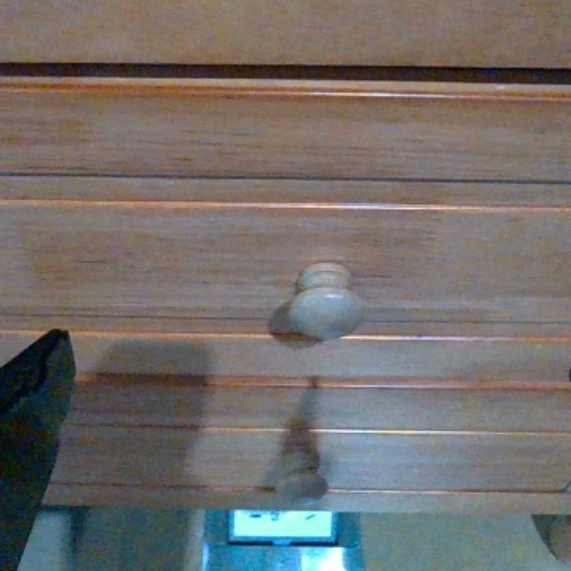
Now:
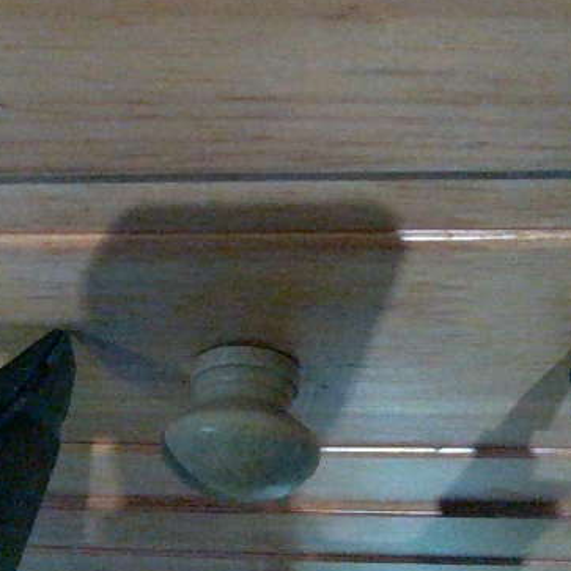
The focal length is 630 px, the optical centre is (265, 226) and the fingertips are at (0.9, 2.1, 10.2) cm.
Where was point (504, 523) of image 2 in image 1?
[460, 394]
